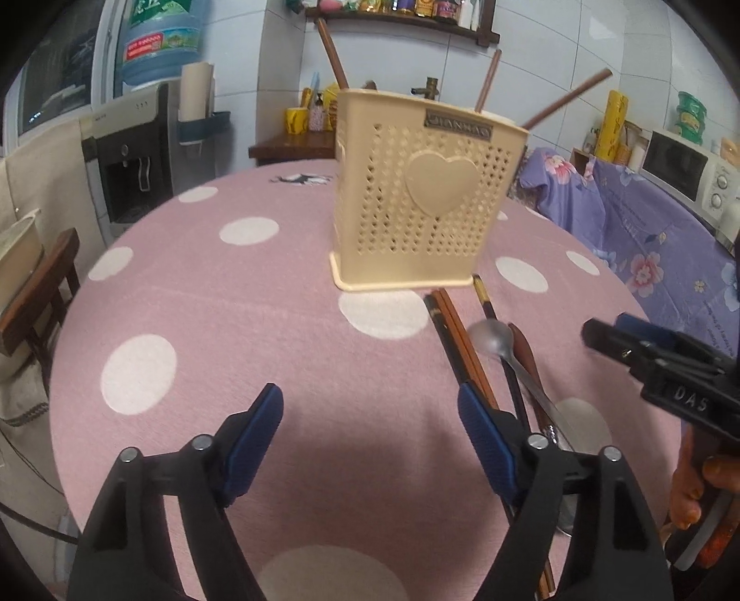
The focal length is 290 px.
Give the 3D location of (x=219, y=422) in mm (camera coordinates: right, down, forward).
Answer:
(-85, 63, 134)

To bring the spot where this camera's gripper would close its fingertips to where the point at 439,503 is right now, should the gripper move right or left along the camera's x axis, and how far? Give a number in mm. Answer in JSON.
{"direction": "right", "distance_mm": 35}

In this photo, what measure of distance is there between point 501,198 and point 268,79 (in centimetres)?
91.2

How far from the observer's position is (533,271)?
1.006 ft

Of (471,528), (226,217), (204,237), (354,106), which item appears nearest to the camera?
(471,528)

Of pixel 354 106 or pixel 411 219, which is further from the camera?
pixel 411 219

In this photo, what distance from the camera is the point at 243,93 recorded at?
24.18 inches

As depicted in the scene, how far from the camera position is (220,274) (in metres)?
0.229

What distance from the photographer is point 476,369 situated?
0.180 m

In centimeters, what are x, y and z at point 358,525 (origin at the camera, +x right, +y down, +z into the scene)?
(-0.6, 10.2, 10.6)

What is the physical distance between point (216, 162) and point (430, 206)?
0.917 meters

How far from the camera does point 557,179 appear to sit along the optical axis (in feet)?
2.120

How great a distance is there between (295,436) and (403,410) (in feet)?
0.208

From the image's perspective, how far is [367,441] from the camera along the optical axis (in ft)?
0.462

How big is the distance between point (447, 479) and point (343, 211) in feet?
0.591

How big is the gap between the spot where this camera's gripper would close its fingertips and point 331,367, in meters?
0.051

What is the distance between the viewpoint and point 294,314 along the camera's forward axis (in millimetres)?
205

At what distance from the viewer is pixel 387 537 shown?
102 mm

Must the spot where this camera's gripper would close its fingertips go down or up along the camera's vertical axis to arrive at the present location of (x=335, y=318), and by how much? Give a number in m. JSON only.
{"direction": "up", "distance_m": 0.029}

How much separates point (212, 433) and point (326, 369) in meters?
0.080

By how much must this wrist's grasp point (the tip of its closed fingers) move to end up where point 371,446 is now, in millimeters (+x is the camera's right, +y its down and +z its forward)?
(1, 38, 9)

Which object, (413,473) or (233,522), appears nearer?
(233,522)

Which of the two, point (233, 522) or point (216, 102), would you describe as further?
point (216, 102)

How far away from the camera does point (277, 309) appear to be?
208mm

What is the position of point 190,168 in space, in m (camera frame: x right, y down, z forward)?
(-0.535, -0.422, 0.640)

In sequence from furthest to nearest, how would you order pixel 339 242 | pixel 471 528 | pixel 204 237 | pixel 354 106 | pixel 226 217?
pixel 226 217, pixel 204 237, pixel 339 242, pixel 354 106, pixel 471 528

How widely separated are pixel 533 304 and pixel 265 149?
79.5 cm
